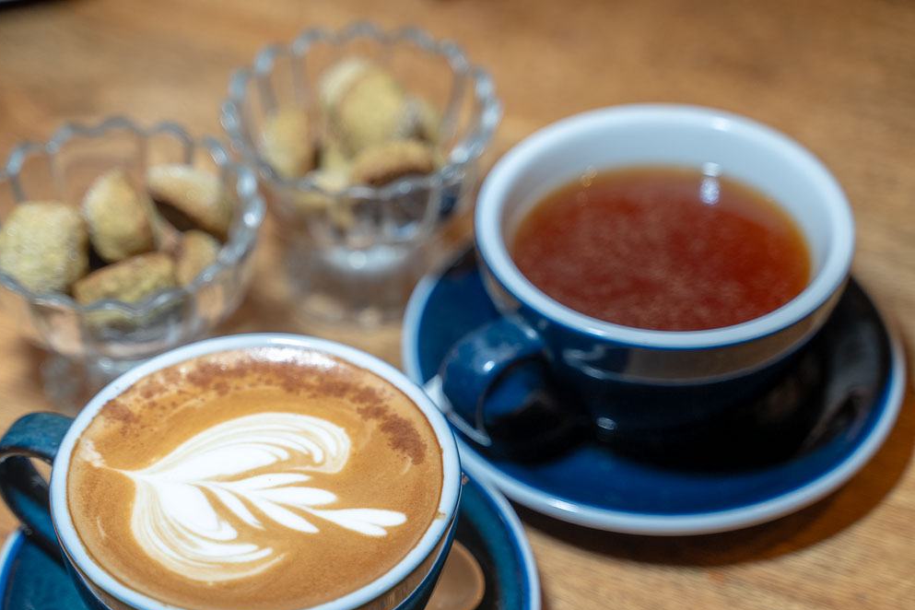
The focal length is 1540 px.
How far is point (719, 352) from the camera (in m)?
0.43
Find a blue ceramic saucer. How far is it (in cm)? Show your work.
Pixel: (671, 488)
Edges: (405, 369), (878, 444)
Apparent span = √((878 - 405)² + (444 - 369)²) = 479 px
Actual span ≈ 14.3 cm
Depth = focal length × actual span / apparent span = 1540 × 14.3 / 479 = 46.0 cm
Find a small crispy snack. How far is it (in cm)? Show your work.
Pixel: (126, 278)
Edges: (71, 293), (173, 267)
Apparent span = √((173 - 71)² + (293 - 267)²) = 105 px
Actual span ≈ 3.3 cm
Depth = focal length × actual span / apparent span = 1540 × 3.3 / 105 = 48.4 cm
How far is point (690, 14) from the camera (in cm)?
69.9
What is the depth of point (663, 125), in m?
0.52
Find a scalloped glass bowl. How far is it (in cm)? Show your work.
Pixel: (364, 220)
Edges: (349, 320), (378, 28)
Apparent span = √((378 - 349)² + (320 - 28)²) = 293 px
Actual span ≈ 10.7 cm
Depth = focal length × actual span / apparent span = 1540 × 10.7 / 293 = 56.2 cm
